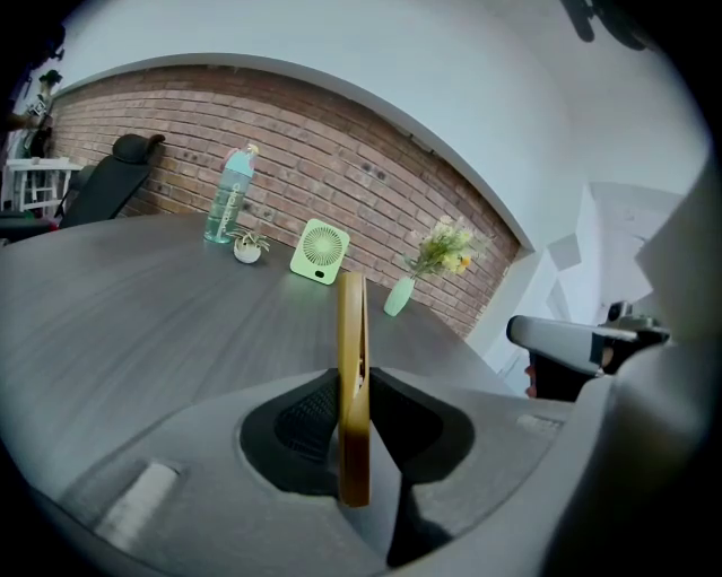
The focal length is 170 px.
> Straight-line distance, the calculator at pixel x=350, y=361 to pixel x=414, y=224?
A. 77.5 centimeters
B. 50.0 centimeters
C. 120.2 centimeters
A
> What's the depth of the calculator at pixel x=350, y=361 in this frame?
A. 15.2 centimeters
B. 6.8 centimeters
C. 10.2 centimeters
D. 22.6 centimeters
C
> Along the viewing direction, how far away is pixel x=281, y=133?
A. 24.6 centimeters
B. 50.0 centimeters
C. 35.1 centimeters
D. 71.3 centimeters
B
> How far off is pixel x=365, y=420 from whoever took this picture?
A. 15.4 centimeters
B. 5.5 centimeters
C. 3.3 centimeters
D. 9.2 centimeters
D
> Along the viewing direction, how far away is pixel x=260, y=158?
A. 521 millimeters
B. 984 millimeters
A
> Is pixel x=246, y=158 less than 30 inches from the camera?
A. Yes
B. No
A
